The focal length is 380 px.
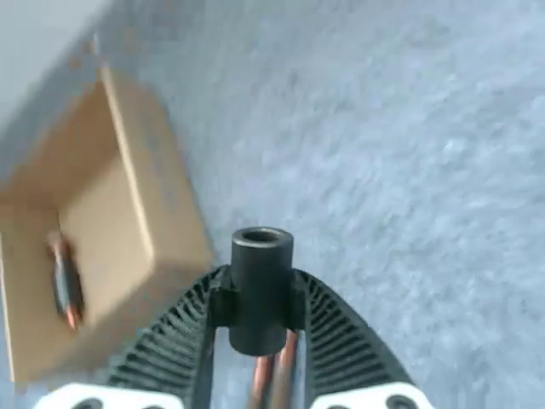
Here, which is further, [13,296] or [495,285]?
[13,296]

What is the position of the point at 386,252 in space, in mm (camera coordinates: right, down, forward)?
(52, 24, 190)

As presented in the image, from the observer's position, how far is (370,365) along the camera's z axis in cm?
8.2

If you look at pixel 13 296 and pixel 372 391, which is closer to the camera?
pixel 372 391

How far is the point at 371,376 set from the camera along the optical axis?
0.080m

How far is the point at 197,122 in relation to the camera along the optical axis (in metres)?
0.281

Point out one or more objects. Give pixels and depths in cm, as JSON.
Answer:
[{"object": "held sleeve", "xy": [261, 247], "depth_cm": 11.0}]

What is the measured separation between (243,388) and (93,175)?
0.225m

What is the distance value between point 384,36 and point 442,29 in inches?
1.20

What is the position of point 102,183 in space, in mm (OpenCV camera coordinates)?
(-151, -18, 326)

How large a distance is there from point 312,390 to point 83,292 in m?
0.289

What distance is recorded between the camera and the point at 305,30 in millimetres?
245

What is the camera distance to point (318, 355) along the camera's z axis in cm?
8.7

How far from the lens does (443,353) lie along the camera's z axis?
0.168m

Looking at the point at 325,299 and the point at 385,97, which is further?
the point at 385,97

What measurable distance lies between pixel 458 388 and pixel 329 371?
0.364 ft

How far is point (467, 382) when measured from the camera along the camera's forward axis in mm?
161

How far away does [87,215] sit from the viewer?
328 millimetres
